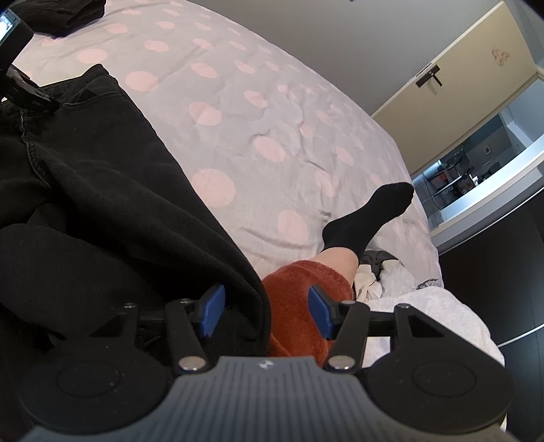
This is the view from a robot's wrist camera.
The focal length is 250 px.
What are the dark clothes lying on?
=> They are lying on a bed with a pale, polka-dot cover.
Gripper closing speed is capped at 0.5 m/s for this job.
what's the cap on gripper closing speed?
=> The gripper closing speed is capped at 0.5 m/s.
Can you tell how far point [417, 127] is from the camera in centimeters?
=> That's 170.5cm.
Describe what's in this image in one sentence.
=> A tilted wrist-camera view shows a gripper with blue-tipped fingers over a bed strewn with clothes, including dark garments, a rust-colored item and a black sock, with a door standing open in the background.
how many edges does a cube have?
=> 12 edges
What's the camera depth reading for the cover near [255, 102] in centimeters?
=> It's roughly 53.6cm from the lens.
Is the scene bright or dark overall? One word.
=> Bright
